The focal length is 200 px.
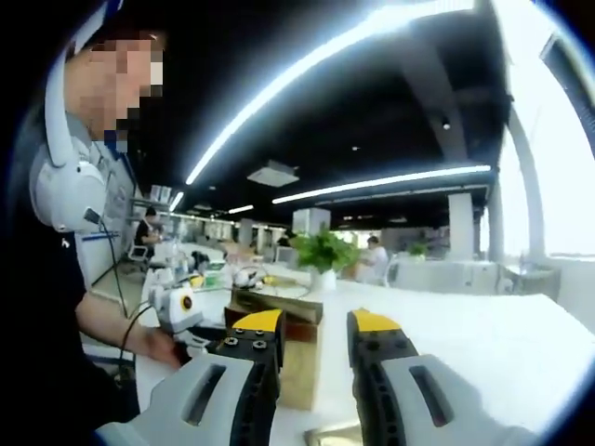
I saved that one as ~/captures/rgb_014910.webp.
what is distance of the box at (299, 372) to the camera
About 0.19 m
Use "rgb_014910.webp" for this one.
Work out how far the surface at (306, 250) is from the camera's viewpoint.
About 0.99 m
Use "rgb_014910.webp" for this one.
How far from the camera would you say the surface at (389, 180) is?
About 4.13 m
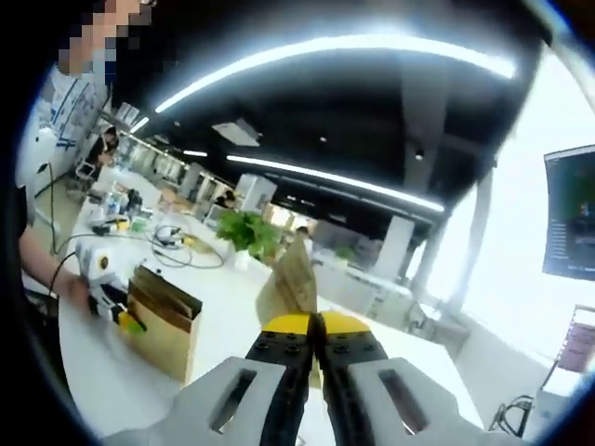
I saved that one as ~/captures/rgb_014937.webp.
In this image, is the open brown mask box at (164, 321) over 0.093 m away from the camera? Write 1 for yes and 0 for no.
1
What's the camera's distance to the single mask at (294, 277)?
About 0.13 m
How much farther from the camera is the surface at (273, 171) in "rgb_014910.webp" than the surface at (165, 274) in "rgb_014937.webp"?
3.49 m
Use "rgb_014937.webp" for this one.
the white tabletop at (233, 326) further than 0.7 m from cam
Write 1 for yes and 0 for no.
0
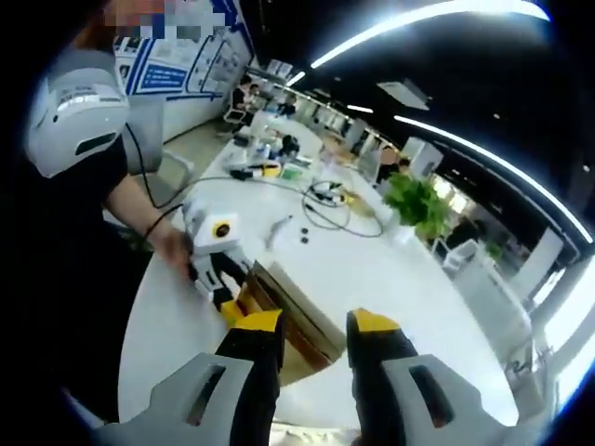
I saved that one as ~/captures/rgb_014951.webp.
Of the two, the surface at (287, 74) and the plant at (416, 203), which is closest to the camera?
The plant at (416, 203)
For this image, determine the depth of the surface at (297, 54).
About 3.75 m
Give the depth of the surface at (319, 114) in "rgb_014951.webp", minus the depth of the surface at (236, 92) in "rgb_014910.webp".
2.78 m
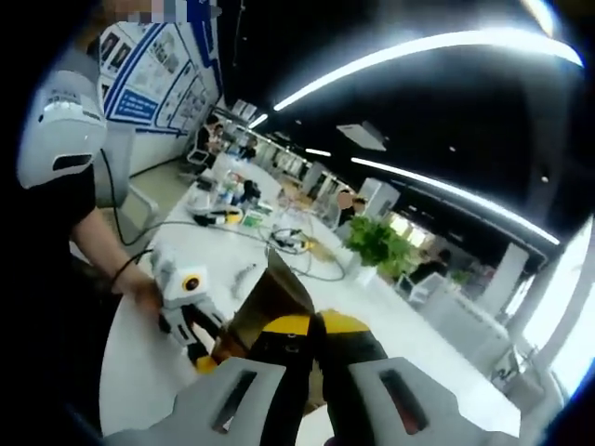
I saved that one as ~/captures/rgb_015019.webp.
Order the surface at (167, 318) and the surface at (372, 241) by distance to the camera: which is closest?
The surface at (167, 318)
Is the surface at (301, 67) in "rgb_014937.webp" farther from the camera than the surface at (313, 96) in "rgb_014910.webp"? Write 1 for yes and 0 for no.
0
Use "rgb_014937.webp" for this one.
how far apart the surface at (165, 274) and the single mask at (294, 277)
About 0.64 m
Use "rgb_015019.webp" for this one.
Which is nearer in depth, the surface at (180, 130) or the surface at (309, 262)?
The surface at (309, 262)
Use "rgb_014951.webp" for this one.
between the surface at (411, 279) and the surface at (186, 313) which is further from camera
The surface at (411, 279)
